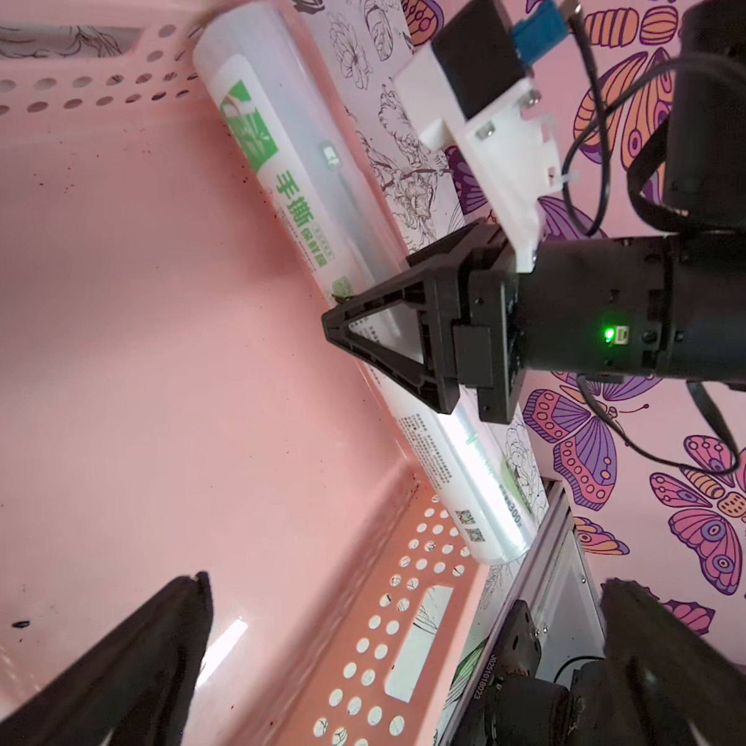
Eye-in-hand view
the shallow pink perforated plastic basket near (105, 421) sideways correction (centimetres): 13.9 to the left
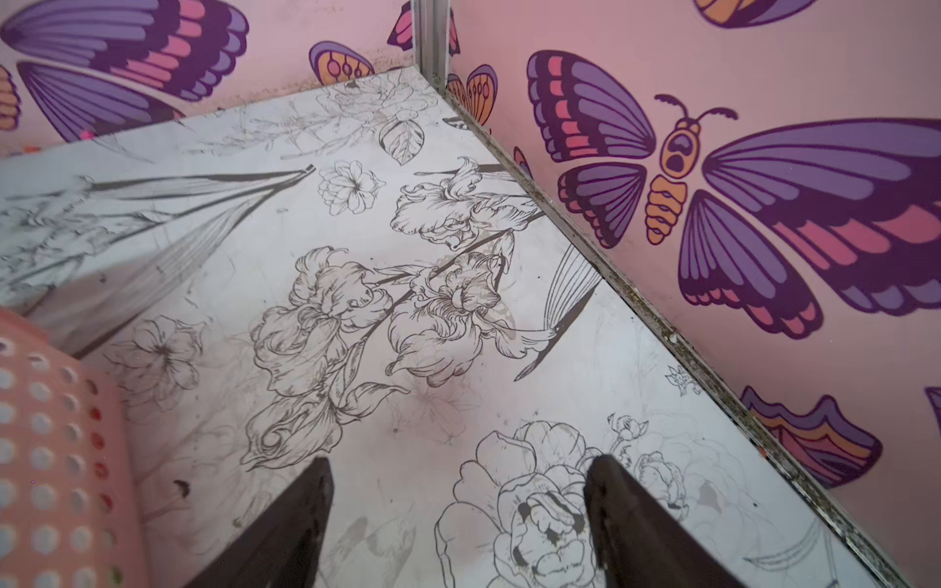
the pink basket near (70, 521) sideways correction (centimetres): 14.8 to the left
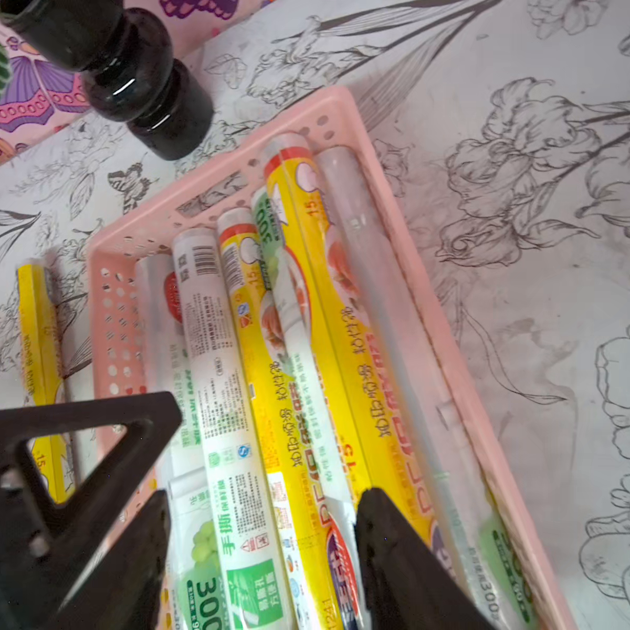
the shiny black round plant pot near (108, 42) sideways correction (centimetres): 14.0 to the left
